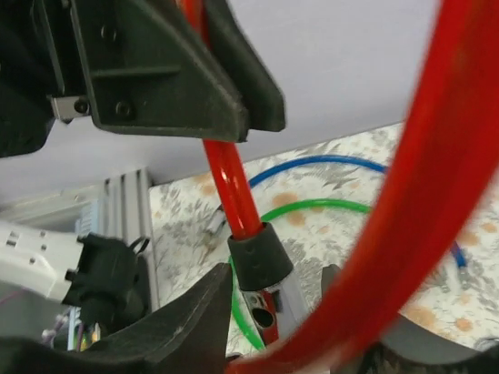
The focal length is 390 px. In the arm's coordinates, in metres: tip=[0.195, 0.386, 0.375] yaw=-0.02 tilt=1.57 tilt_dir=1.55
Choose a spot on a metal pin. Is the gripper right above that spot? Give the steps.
Metal pin: pixel (264, 314)
Going straight down, the gripper lands at: (278, 277)
Gap right in the image ≈ -0.008 m
Gap up in the image ≈ -0.008 m
Image right, in the arm's axes = (cos(yaw), sin(yaw)) = (cos(-0.02), sin(-0.02)) = (1.000, -0.020)
Image up, in the arm's axes = (-sin(yaw), cos(yaw)) = (0.020, 1.000)
Move = gap right · image right + gap up · image up = -0.008 · (1.000, -0.020) + (-0.008) · (0.020, 1.000) = (-0.008, -0.008) m
New position = tip + move = (0.195, 0.386) + (-0.008, -0.008) = (0.187, 0.378) m
Distance to move = √((-0.008)² + (-0.008)²) = 0.011 m
Lined up (within 0.02 m)? 0.011 < 0.02, so yes
